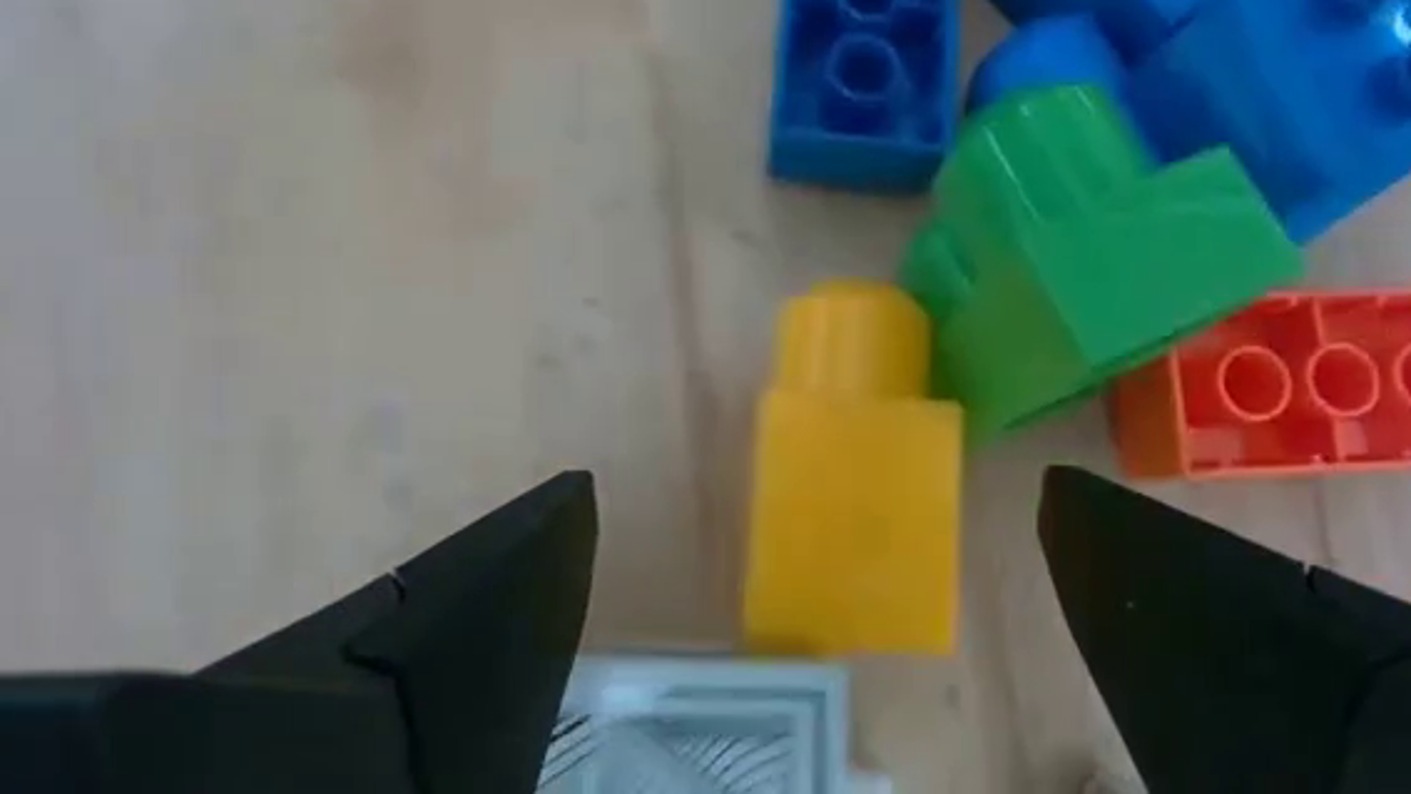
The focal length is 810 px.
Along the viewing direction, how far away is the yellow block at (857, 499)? Around 125mm
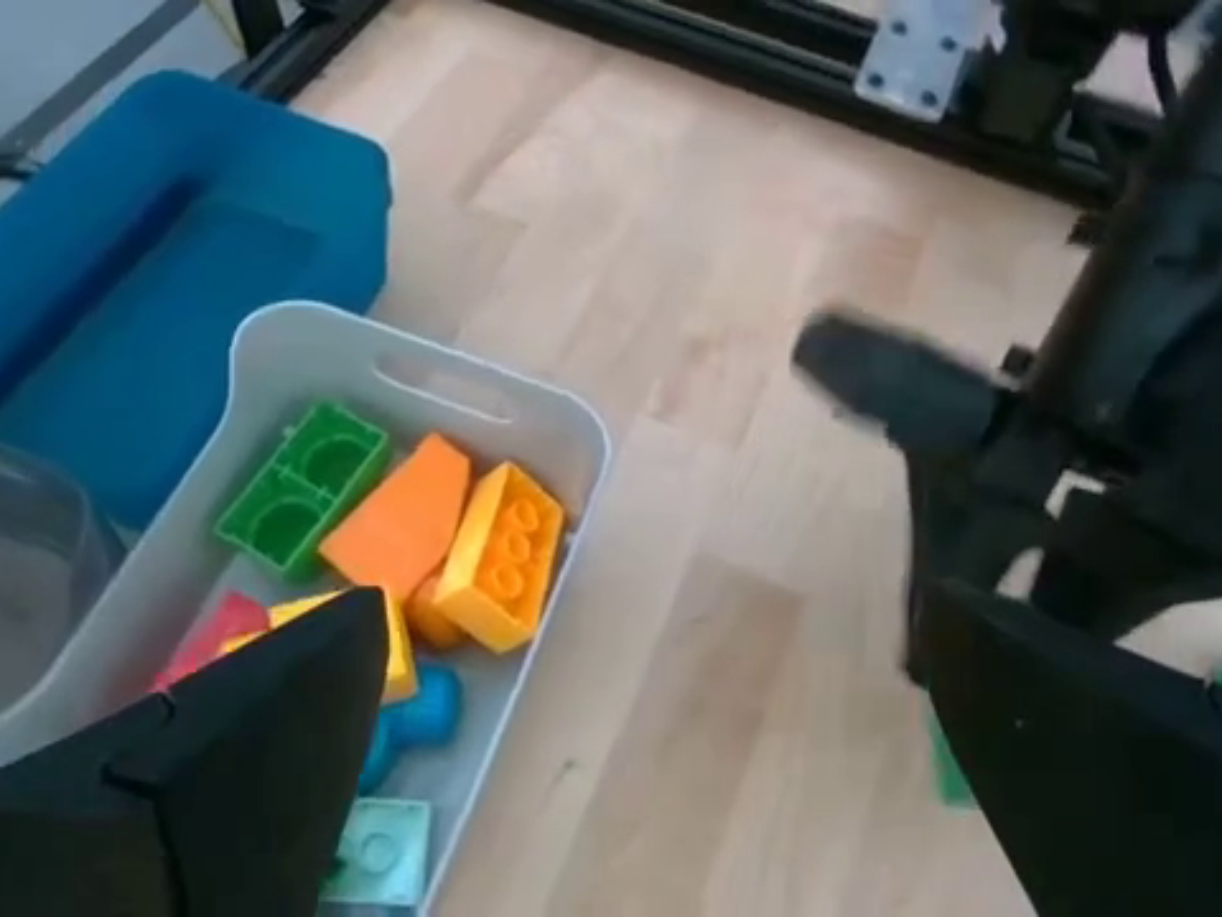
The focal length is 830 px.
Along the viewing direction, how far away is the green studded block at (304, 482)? Around 301mm
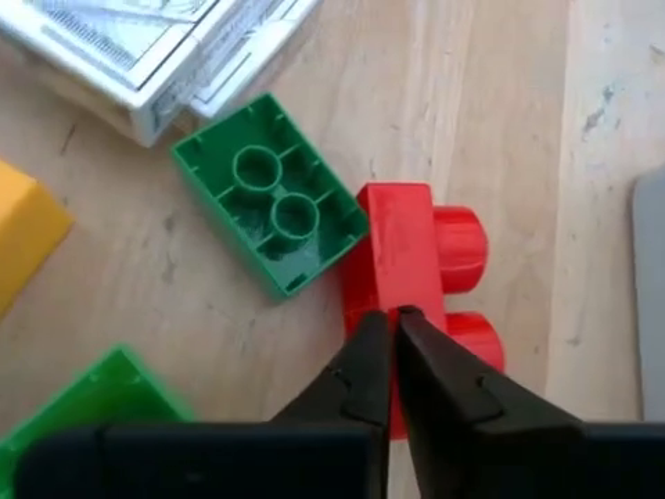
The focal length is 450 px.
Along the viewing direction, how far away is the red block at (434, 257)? Around 102mm
